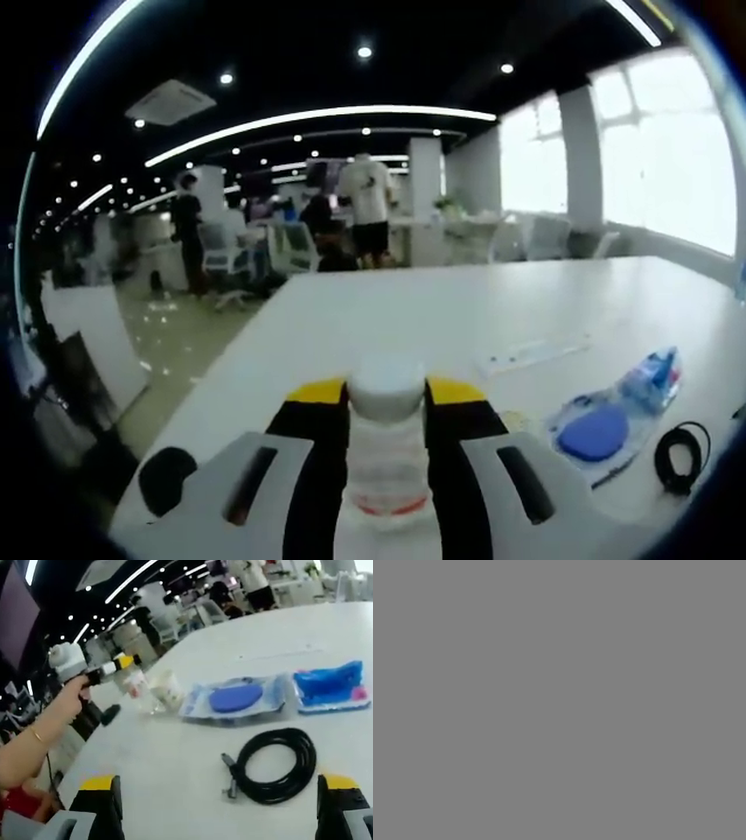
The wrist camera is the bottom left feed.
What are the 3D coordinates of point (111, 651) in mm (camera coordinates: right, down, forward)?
(-2427, -1491, 4867)

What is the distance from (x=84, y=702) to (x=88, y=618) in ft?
18.288

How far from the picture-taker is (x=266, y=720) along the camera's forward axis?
0.243 meters

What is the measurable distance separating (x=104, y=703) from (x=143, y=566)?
3.833 m

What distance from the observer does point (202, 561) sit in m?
3.935

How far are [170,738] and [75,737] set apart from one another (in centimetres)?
167.0

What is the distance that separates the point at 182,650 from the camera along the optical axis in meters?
0.816

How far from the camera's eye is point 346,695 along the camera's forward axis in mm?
177

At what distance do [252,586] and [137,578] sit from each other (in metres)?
3.696

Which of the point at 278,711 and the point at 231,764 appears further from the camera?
the point at 278,711

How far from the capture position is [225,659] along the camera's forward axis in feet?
1.625

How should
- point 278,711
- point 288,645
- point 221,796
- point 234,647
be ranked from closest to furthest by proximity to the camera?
point 221,796
point 278,711
point 288,645
point 234,647

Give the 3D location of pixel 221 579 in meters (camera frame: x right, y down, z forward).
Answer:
(0.554, -2.316, 2.597)

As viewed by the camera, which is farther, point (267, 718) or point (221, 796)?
point (267, 718)

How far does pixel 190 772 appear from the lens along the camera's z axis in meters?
0.241

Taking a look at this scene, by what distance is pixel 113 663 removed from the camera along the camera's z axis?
32.2 centimetres

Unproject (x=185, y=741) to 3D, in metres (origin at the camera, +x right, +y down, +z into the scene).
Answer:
(-0.003, 0.075, 0.300)

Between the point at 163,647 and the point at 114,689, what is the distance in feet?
6.062

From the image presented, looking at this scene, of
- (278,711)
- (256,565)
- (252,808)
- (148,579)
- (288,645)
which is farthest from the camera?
(148,579)

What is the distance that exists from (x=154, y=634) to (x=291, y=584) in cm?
279.2

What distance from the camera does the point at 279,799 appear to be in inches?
5.46

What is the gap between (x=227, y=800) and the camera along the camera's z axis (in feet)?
0.583

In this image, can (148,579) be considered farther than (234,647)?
Yes
